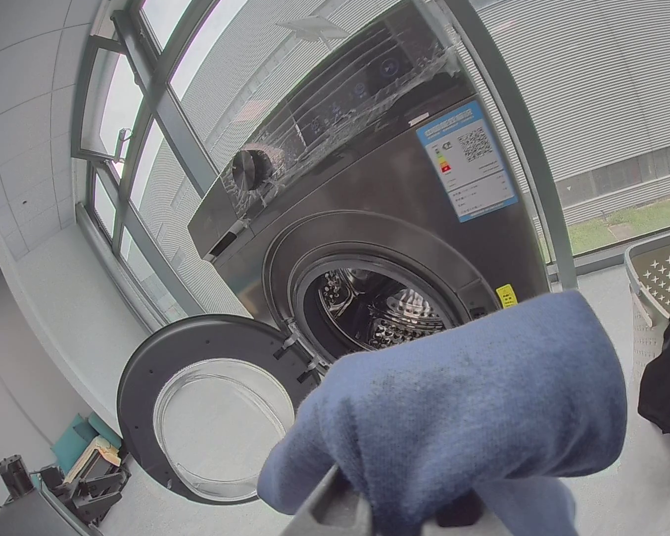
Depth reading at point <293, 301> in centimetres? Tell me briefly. The distance between the lens and point <293, 301> is 49.8 centimetres.
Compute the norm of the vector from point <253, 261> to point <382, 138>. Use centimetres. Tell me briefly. distance from point <253, 261> to point <382, 138> is roughly 33.0 centimetres
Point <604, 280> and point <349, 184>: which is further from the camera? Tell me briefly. Of point <604, 280> and point <349, 184>, the one sitting further away is point <604, 280>.
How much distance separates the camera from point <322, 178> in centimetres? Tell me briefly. Along the camera's viewing axis, point <322, 178> is 31.9 centimetres out.
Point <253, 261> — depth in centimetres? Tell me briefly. From where the picture was taken, point <253, 261> is about 48.7 centimetres away.
